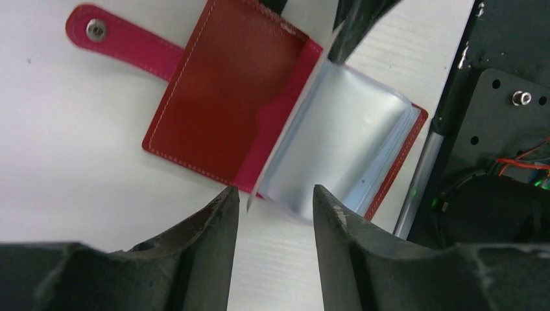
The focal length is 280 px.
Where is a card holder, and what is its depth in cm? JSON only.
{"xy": [220, 103], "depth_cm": 16.5}
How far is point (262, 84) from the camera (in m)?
0.17
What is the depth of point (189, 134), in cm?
16.6
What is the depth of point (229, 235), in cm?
10.7
